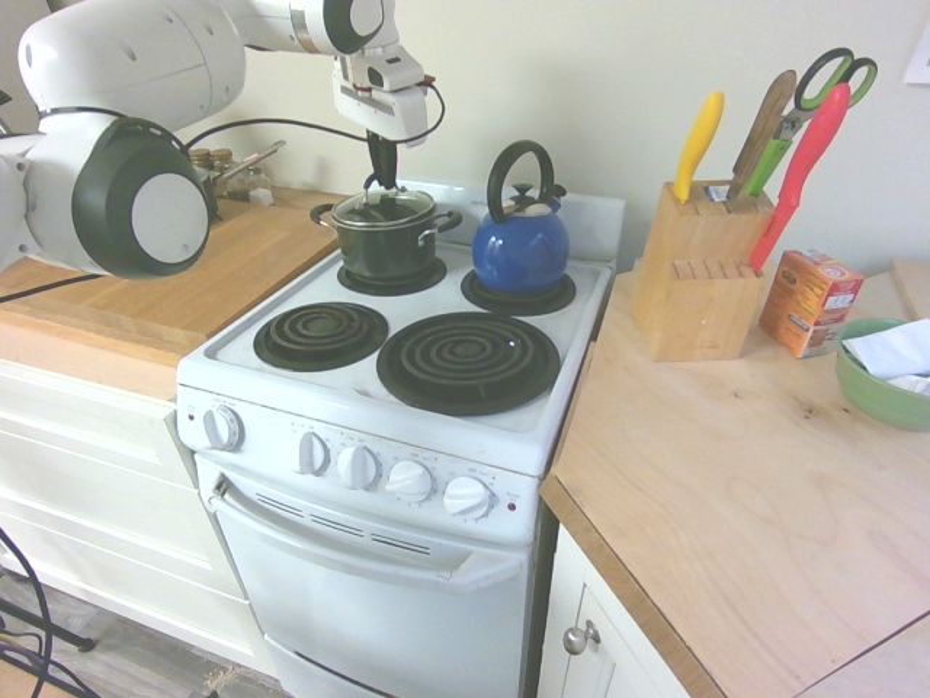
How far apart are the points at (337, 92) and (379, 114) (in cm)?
11.4
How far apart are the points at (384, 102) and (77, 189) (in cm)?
49.2
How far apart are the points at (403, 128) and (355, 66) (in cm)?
10.2
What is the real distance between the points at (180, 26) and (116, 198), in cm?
17.3
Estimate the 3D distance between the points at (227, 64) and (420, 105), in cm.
32.6
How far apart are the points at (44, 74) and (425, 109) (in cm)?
46.5
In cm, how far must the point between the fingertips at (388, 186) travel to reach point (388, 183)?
1.5
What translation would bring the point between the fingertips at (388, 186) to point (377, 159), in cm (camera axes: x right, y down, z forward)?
-1.4, -3.3, -3.5
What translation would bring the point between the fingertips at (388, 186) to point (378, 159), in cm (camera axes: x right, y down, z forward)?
-1.1, -3.2, -3.8
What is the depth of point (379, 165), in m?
0.889
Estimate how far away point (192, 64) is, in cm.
46.7
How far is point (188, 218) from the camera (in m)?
0.429
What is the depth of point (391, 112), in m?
0.787
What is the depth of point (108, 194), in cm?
38.5
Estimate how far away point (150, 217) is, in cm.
40.3
